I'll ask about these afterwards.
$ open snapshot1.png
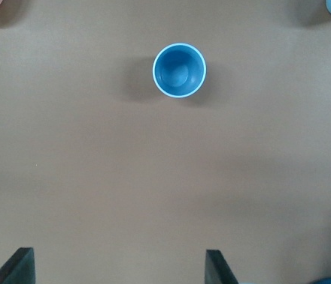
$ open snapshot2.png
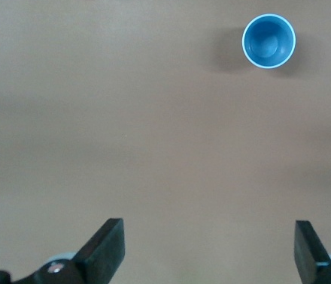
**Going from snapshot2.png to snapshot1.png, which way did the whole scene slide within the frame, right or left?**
left

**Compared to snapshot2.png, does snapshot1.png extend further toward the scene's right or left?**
right

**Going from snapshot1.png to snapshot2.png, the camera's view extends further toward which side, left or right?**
left

